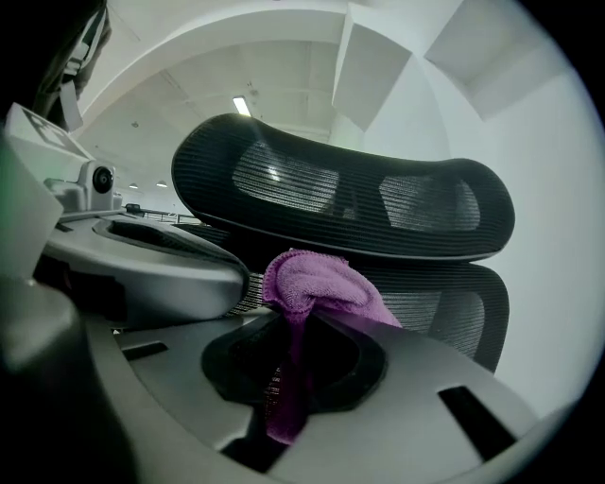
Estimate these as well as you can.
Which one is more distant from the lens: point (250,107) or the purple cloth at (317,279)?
Point (250,107)

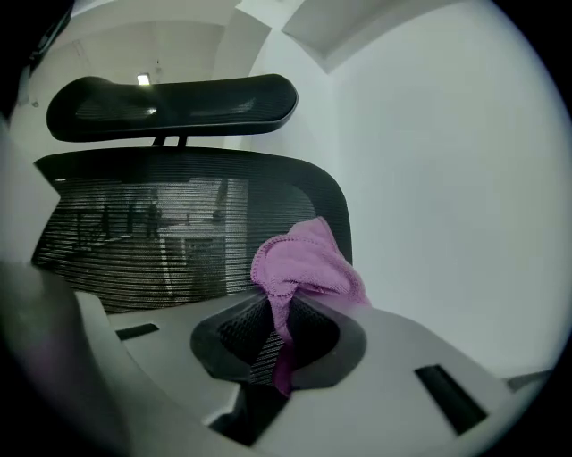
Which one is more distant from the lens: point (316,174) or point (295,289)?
Point (316,174)

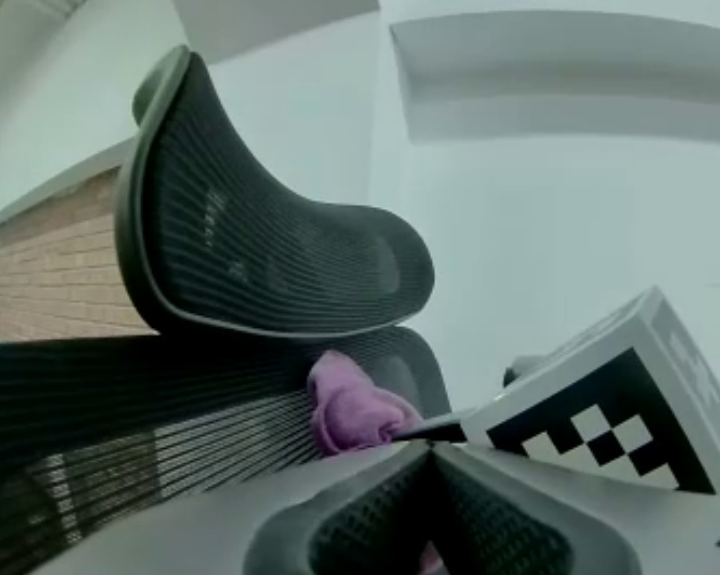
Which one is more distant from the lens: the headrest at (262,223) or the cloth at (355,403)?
The cloth

